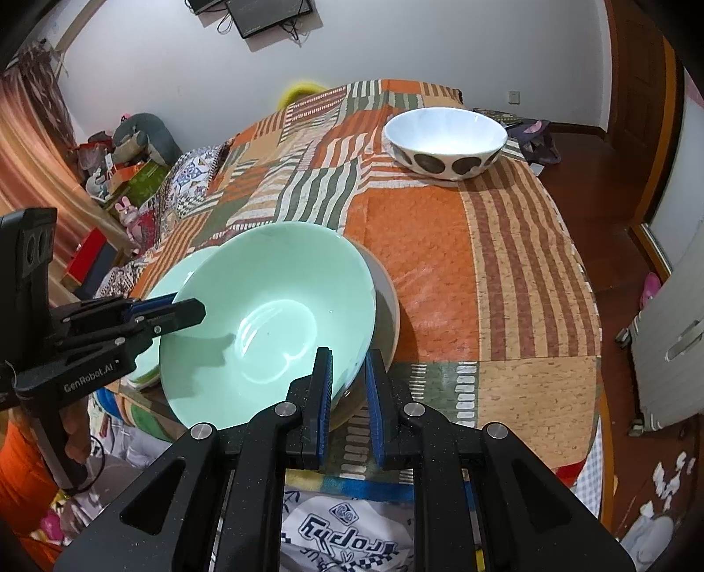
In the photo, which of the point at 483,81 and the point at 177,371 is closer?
the point at 177,371

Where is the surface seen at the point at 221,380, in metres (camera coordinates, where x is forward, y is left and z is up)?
(0.176, 0.089, -0.064)

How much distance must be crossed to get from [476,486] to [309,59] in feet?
5.475

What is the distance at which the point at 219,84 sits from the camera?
43.99 inches

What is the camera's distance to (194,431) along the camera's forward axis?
0.064 m

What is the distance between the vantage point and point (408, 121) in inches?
11.76

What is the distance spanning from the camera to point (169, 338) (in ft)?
0.531

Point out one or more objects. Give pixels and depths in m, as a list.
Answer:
- white bowl (444,141): 0.305 m
- beige dish (387,303): 0.148 m

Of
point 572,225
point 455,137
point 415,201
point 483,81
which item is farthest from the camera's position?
point 483,81

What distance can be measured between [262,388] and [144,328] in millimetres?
91

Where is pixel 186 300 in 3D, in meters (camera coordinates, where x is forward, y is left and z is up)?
(0.166, 0.110, -0.005)

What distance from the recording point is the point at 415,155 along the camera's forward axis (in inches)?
9.65

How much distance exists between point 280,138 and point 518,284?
0.726 m

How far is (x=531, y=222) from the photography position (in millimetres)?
220

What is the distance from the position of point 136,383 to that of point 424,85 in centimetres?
89.9

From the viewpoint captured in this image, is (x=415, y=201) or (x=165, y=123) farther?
(x=165, y=123)

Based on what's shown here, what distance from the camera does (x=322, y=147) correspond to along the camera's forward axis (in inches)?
15.93

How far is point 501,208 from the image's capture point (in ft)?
0.736
